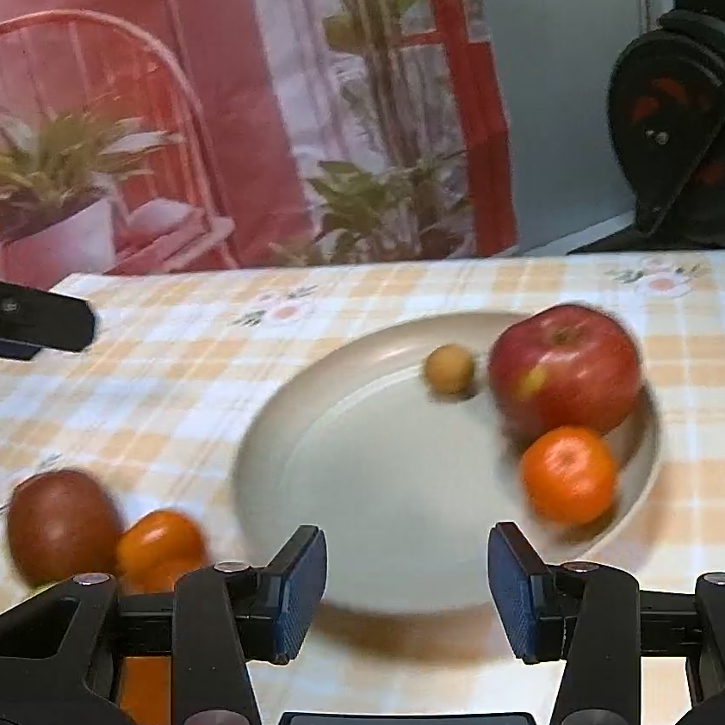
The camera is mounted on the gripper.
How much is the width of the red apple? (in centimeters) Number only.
6.6
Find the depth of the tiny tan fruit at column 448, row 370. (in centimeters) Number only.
33.1
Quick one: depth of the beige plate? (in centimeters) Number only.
29.9
